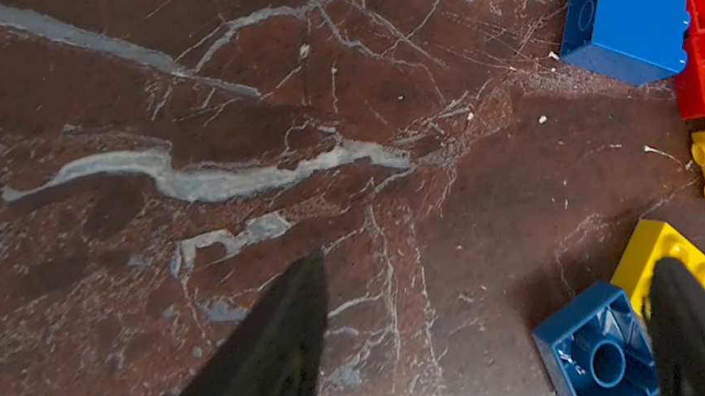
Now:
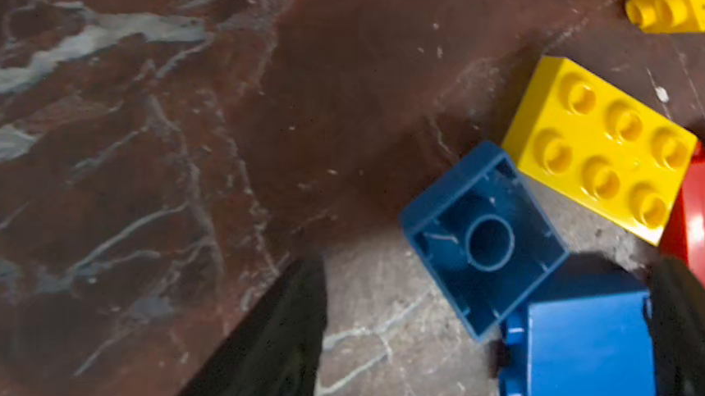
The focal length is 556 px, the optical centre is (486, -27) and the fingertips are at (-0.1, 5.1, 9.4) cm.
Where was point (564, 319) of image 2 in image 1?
out of view
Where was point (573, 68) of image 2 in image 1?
[670, 231]
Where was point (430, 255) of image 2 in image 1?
[564, 364]
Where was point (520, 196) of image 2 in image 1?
[631, 328]
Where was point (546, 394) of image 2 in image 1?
out of view
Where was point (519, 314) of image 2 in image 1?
out of view
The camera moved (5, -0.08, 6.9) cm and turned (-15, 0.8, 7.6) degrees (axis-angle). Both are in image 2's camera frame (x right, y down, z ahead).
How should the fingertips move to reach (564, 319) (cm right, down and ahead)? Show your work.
In image 1: out of view, so can't triangulate
Depth by eye ~ 15.4 cm
Right of the camera ~ 2.1 cm
Down from the camera ~ 9.0 cm
Offset = (right, down, depth) - fingertips = (2.1, 9.0, 15.4) - (-0.1, 5.1, 9.4) = (2.2, 3.9, 6.0) cm
If I closed now, would that point be between the fingertips? no
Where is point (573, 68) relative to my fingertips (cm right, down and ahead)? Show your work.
In image 1: (670, 231)
Lens distortion: small
With the camera's turn undone = (670, 231) rotated by (15, -0.8, -7.6) degrees = (669, 46)
Parallax in x = 669 - 573 = 96 px
Pixels from centre = 669 - 486 = 183 px
Depth = (focal length * move right - pixels from centre * move ahead) / parallax = (556 * 5 - 183 * 6.9) / 96 = (2780 - 1262.7) / 96 = 1517.3 / 96 = 15.8 cm
Right of the camera ~ 2.5 cm
Down from the camera ~ 2.5 cm
Offset = (right, down, depth) - fingertips = (2.5, 2.5, 15.8) - (-0.1, 5.1, 9.4) = (2.6, -2.6, 6.4) cm
If I closed now, would that point be between the fingertips? no
